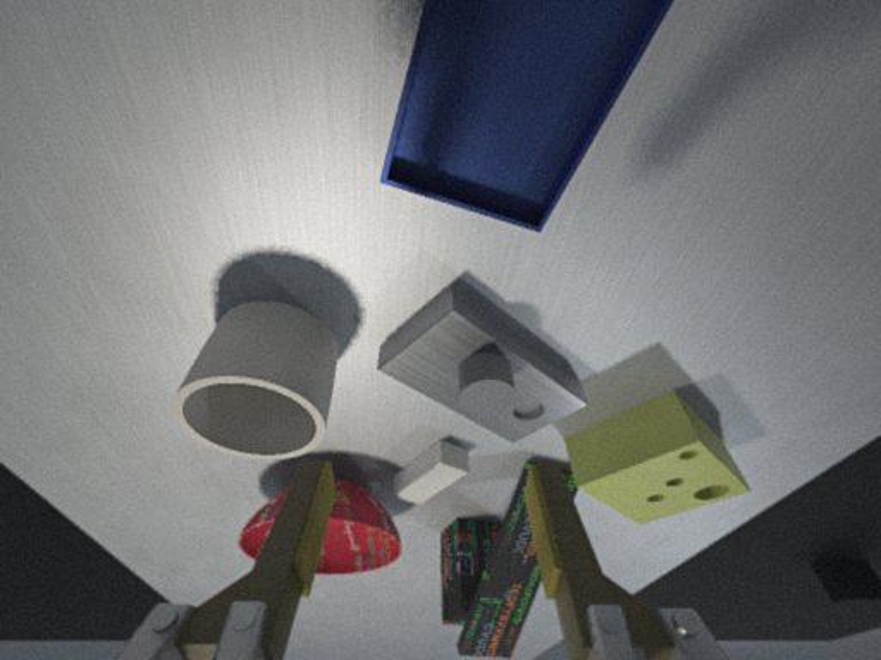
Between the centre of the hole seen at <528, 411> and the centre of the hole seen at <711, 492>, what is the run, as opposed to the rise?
13.6 cm
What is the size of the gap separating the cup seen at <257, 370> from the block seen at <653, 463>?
15.5 cm
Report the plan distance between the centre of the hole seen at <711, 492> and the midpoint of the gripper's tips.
22.0 cm
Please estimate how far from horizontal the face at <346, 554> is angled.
62°
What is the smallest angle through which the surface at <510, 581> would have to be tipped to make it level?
33°
